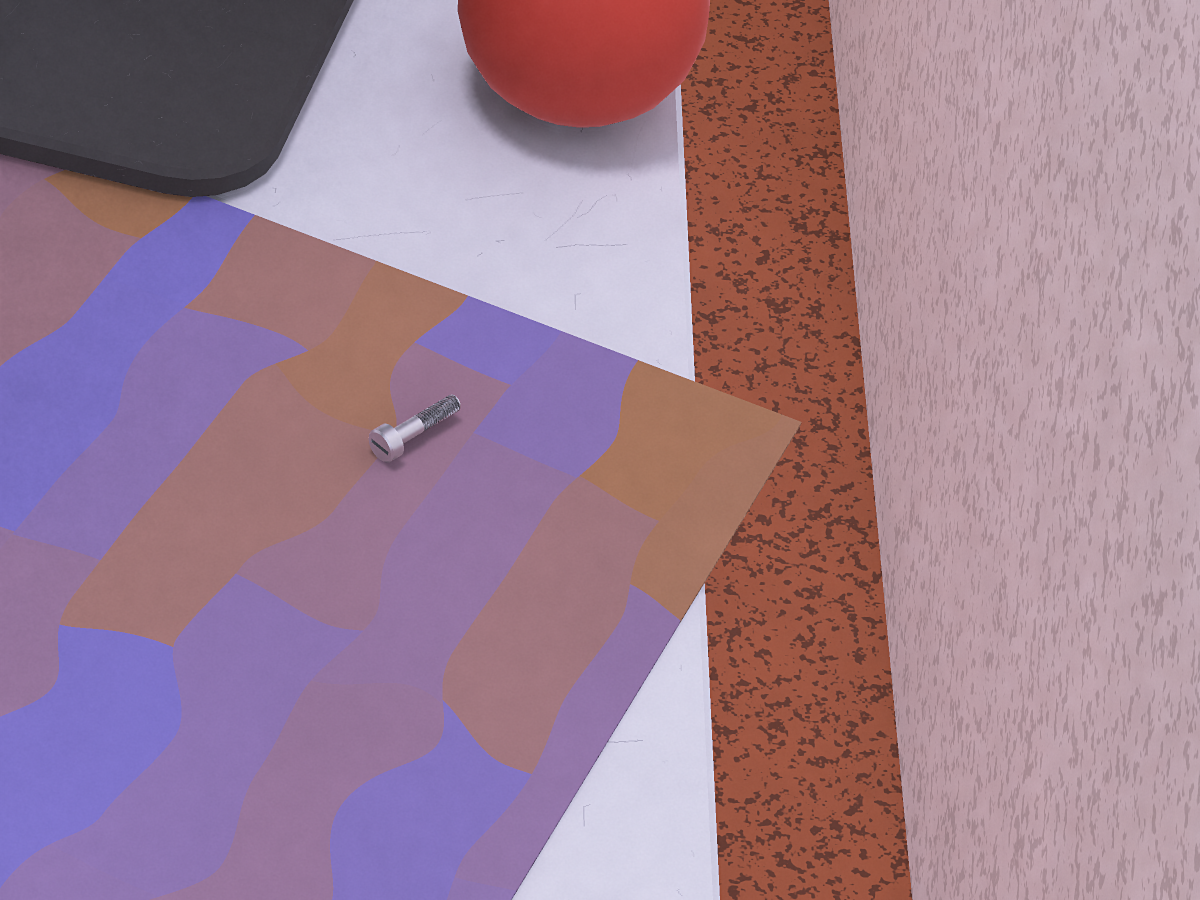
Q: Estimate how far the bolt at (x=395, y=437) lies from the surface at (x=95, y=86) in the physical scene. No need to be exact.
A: 16 cm
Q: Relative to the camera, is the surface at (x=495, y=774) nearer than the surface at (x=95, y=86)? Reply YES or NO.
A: YES
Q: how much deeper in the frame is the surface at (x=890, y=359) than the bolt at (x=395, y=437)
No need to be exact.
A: 113 cm
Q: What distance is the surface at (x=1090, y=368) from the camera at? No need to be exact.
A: 161 cm
